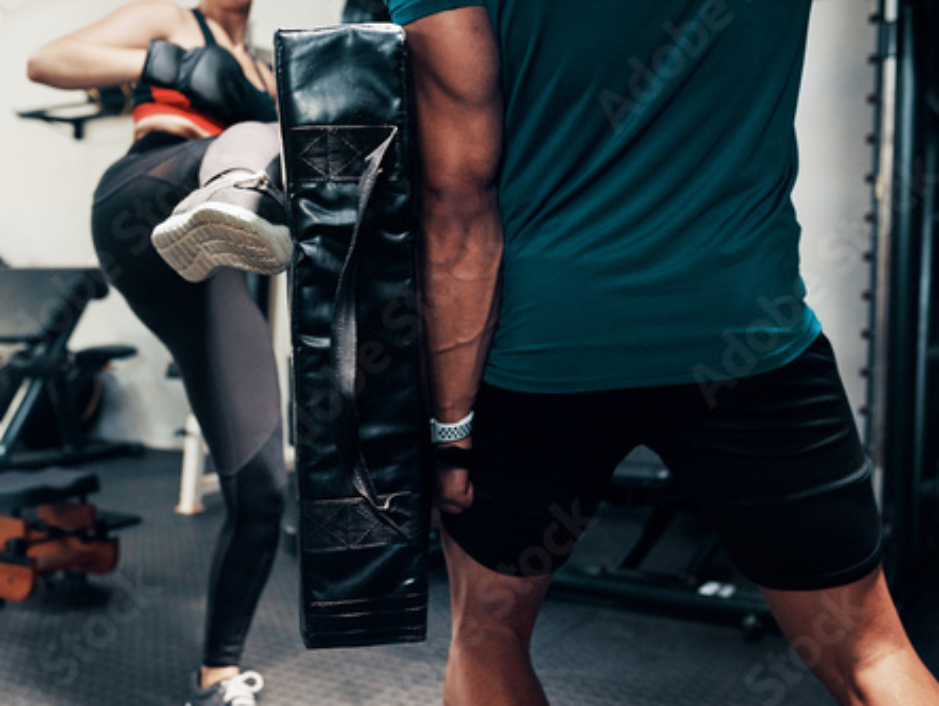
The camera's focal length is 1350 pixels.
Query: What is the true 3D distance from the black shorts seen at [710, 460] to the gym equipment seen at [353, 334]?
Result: The black shorts seen at [710, 460] and the gym equipment seen at [353, 334] are 0.42 metres apart.
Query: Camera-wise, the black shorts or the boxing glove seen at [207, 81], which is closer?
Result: For the black shorts versus the boxing glove seen at [207, 81], closer to the camera is the black shorts.
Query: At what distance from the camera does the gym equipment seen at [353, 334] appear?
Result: The estimated depth of the gym equipment seen at [353, 334] from the camera is 1.48 metres.
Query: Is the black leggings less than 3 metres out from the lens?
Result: yep
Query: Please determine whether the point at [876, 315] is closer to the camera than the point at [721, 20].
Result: nope
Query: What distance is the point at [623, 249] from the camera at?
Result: The estimated depth of the point at [623, 249] from the camera is 1.49 metres.
